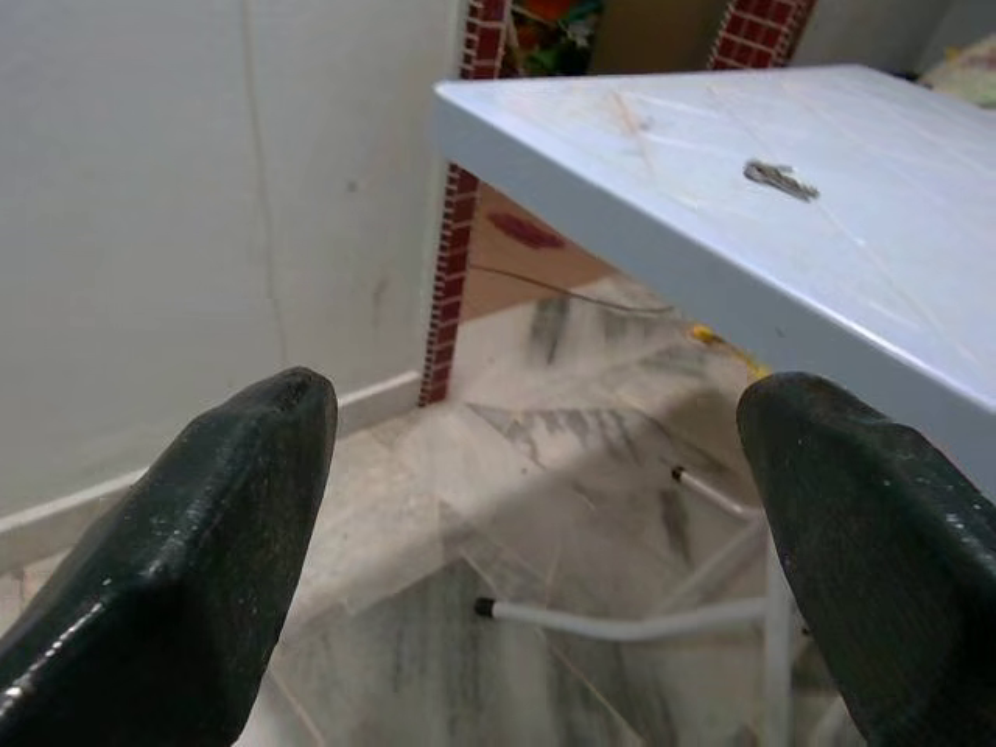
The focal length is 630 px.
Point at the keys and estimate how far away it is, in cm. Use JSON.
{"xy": [778, 178], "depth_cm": 41.9}
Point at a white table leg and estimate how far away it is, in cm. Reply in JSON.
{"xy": [623, 624], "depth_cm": 80.0}
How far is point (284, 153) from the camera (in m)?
0.778
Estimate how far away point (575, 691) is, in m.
0.844
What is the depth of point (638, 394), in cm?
132.9
